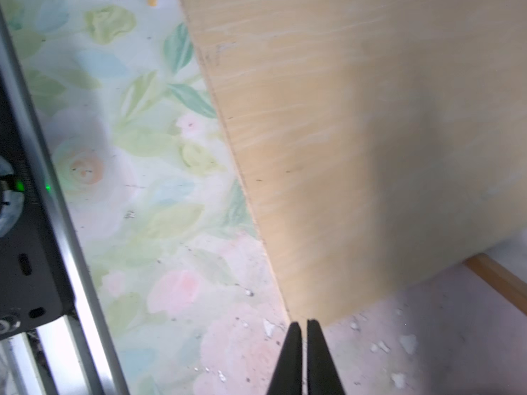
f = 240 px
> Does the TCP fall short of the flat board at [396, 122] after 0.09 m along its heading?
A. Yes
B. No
A
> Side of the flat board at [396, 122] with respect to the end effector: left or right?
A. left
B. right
B
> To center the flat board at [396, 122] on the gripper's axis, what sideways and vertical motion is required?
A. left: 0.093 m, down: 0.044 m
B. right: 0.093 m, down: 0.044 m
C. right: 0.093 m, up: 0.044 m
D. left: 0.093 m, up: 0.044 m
C
